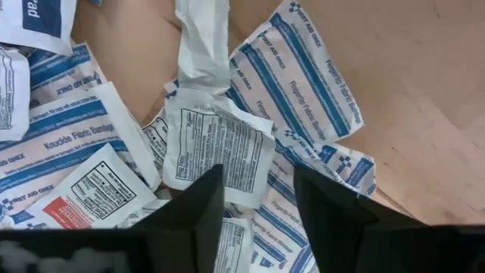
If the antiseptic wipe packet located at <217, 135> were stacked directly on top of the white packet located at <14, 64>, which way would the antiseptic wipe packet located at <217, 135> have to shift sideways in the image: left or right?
left

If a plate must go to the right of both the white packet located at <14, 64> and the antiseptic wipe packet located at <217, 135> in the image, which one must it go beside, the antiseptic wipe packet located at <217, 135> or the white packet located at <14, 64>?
the antiseptic wipe packet

